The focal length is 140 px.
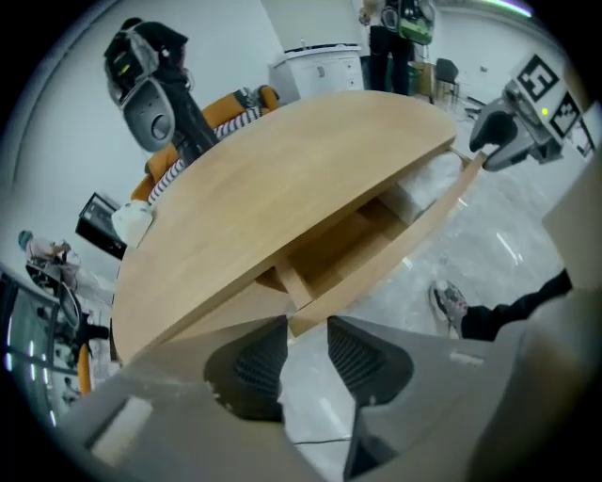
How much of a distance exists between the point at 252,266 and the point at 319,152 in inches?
5.98

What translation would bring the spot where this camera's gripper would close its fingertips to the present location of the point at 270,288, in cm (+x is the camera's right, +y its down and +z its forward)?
(-4.3, -1.0, 2.6)

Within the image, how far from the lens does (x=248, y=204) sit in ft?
0.47

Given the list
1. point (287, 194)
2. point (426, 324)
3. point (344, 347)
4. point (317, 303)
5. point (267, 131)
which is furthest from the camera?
point (426, 324)

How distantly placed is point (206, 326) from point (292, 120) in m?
0.39

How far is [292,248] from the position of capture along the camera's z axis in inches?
4.41

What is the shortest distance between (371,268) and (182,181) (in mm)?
487

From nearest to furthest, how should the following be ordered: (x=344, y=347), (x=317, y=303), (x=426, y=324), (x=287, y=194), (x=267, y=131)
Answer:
(x=344, y=347) → (x=317, y=303) → (x=287, y=194) → (x=267, y=131) → (x=426, y=324)

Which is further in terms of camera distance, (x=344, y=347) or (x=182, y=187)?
(x=182, y=187)

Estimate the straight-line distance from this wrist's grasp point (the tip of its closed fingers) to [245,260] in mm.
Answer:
70

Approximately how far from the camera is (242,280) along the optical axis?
0.11 m

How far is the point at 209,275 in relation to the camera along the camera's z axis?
0.12 metres

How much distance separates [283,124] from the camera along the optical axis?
25.2cm

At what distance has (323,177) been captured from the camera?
5.17 inches

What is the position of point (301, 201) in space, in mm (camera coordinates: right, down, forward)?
(-3, -38, 124)

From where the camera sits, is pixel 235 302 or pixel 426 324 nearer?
pixel 235 302

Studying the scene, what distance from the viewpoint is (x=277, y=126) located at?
25.6cm

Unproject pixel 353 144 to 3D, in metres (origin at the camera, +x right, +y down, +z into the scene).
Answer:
(0.058, -0.122, 0.147)

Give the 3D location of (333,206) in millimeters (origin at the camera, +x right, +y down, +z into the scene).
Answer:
(23, -31, 112)

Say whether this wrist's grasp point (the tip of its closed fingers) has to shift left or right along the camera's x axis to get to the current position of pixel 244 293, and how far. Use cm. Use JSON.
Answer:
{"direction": "left", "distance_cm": 6.4}

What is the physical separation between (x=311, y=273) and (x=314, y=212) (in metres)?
0.11

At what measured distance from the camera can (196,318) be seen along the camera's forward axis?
4.37 inches

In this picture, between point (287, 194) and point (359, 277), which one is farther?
point (287, 194)

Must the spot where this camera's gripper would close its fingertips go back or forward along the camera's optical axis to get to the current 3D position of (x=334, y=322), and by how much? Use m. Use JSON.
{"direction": "back", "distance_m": 0.021}

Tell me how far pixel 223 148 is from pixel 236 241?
0.35 m

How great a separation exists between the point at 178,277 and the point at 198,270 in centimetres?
4.0

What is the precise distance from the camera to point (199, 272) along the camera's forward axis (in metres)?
0.12
